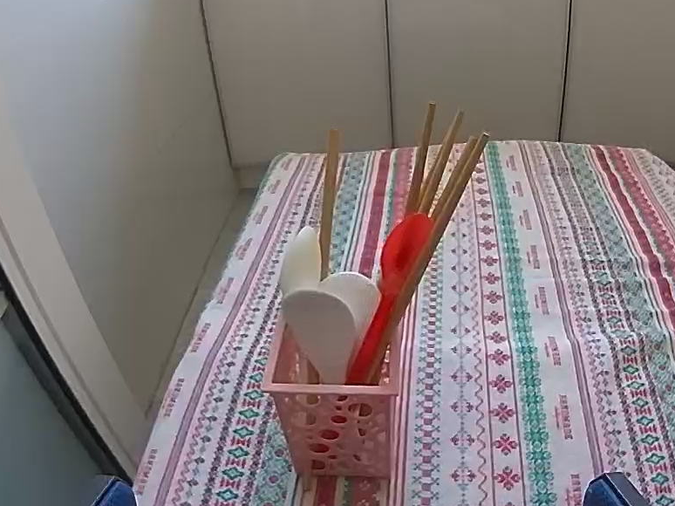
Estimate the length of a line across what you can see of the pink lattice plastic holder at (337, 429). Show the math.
Physical size: about 7.3 cm
Edges: (273, 400), (397, 410)
Size in pixels = sqrt((397 - 273)^2 + (410 - 400)^2) = 124 px
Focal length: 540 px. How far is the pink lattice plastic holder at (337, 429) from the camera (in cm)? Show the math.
Depth = focal length * physical size / size in pixels = 540 * 7.3 / 124 = 31.8 cm
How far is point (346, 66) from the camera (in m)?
1.11
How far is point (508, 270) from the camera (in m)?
0.53
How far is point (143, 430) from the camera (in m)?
0.56
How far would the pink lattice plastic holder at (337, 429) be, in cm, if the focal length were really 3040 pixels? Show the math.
Depth = focal length * physical size / size in pixels = 3040 * 7.3 / 124 = 179.0 cm
